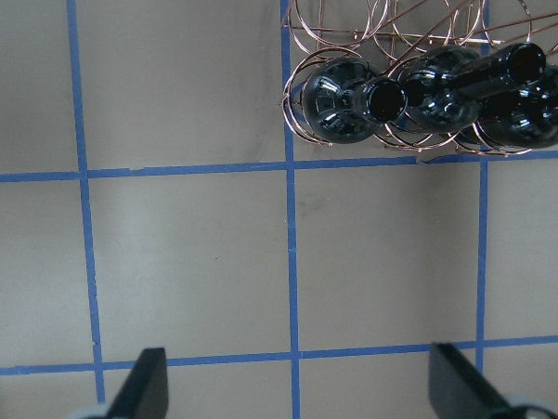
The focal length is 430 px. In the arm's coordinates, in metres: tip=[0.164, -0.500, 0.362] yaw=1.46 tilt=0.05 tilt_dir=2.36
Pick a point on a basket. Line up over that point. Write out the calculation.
Basket: pixel (335, 11)
Going straight down, the gripper lands at: (264, 228)
Gap right in the picture ~ 0.086 m
Gap up in the picture ~ 0.252 m
Picture right, in the arm's axes = (cos(yaw), sin(yaw)) = (cos(1.46), sin(1.46)) = (0.111, 0.994)
Picture up, in the arm's axes = (-sin(yaw), cos(yaw)) = (-0.994, 0.111)
Move = gap right * picture right + gap up * picture up = 0.086 * (0.111, 0.994) + 0.252 * (-0.994, 0.111) = (-0.241, 0.113) m
Target = tip + move = (0.164, -0.500) + (-0.241, 0.113) = (-0.077, -0.387) m
Length of the move = sqrt((-0.241)**2 + 0.113**2) = 0.266 m
Lined up before the move (within 0.02 m)? 0.266 >= 0.02, so no
